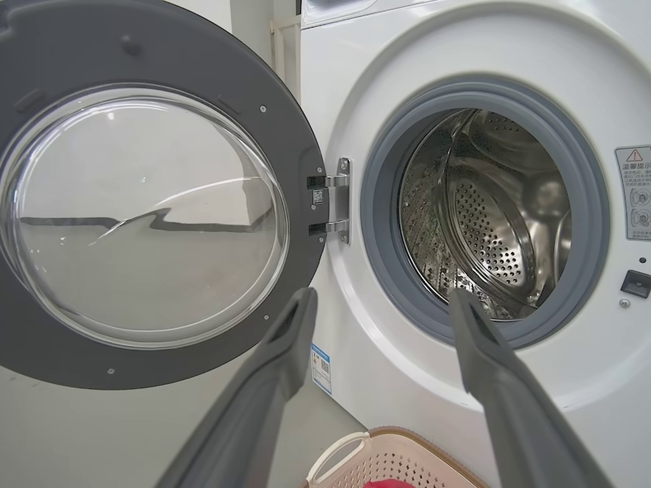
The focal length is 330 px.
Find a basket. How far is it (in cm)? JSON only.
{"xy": [392, 455], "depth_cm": 51.6}
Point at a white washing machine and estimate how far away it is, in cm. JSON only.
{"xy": [82, 161], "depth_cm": 32.0}
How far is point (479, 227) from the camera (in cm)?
75.3
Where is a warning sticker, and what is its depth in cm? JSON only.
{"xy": [636, 165], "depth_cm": 28.1}
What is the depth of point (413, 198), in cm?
71.4
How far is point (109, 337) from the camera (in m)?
0.38
